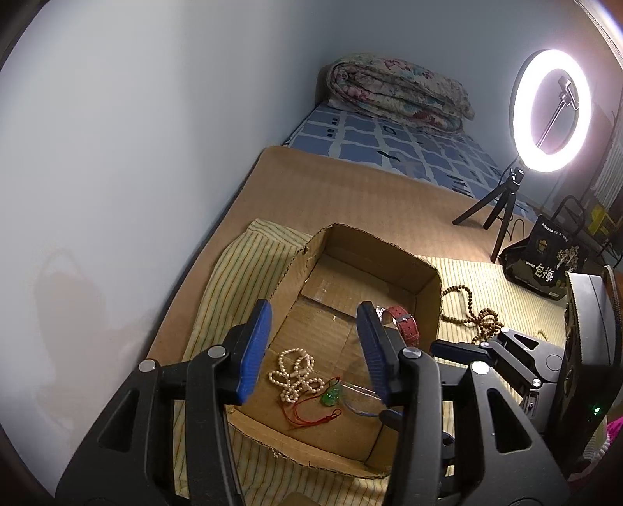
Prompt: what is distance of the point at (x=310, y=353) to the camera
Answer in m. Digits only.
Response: 0.247

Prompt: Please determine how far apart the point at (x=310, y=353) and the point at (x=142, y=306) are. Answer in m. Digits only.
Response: 0.206

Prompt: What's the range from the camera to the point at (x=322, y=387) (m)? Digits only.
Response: 0.220

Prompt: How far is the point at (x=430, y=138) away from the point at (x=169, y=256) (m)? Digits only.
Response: 1.113

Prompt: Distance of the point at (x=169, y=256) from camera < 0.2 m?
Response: no

